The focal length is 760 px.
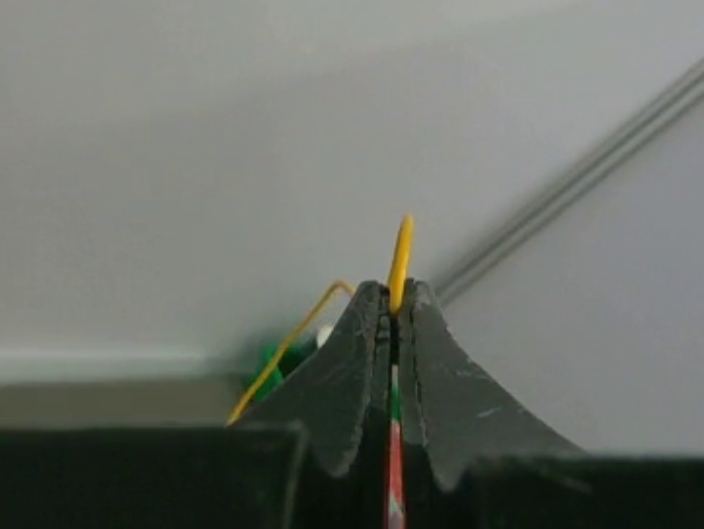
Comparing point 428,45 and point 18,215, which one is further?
point 428,45

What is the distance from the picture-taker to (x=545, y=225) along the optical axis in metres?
1.08

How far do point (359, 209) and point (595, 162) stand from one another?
37.9 cm

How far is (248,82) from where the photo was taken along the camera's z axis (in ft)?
2.00

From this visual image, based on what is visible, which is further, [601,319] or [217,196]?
[601,319]

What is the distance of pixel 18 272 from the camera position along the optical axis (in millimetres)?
670

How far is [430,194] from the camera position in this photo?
914mm

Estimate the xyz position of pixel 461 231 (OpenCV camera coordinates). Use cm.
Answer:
(15.0, -4.6, 104.3)

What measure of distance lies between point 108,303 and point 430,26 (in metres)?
0.42

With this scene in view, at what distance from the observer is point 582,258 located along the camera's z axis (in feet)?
3.43

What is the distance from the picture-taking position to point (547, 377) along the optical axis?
105.9cm

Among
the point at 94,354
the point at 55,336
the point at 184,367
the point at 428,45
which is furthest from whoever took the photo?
the point at 184,367

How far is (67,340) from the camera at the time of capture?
797 millimetres

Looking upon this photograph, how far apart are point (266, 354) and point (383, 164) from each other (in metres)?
0.31

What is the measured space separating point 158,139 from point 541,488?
24.22 inches

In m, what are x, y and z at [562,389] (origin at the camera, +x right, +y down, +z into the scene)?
(0.288, 0.170, 1.044)

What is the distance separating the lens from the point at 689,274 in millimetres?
961

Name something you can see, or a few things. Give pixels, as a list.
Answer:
- yellow cable (402, 254)
